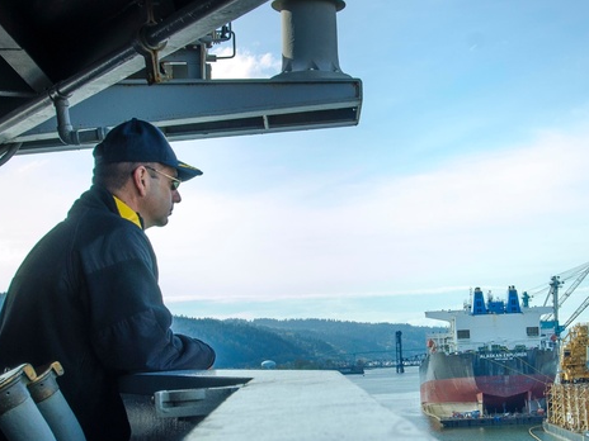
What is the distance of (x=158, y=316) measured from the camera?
2.42 metres

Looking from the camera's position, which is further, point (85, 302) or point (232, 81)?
point (232, 81)

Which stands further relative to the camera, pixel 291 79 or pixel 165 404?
pixel 291 79

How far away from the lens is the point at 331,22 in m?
5.03

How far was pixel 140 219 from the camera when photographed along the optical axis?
282 centimetres

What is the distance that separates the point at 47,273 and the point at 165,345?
1.19ft

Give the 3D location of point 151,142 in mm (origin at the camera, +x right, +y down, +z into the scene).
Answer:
(-425, -231, 2787)

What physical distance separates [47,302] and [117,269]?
22cm

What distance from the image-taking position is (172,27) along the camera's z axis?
3.20 m

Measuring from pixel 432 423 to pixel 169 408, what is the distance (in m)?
41.3

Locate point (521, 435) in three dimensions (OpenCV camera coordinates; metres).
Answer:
(10.52, 10.00, 40.05)

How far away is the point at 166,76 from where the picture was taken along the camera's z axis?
157 inches

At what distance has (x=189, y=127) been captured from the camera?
535 cm

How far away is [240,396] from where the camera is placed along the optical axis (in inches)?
73.9

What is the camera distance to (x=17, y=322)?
2.50m

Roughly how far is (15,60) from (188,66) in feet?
4.01

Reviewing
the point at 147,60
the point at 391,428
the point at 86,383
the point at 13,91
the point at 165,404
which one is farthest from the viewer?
the point at 13,91

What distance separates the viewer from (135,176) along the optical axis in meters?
2.75

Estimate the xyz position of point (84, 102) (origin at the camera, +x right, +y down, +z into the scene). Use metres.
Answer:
(-1.11, -0.62, 4.99)

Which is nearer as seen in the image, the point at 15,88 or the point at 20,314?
the point at 20,314

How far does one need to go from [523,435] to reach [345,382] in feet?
132

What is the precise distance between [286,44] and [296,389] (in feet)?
10.9

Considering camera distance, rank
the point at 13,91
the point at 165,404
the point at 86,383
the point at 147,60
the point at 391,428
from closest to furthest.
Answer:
the point at 391,428 → the point at 165,404 → the point at 86,383 → the point at 147,60 → the point at 13,91
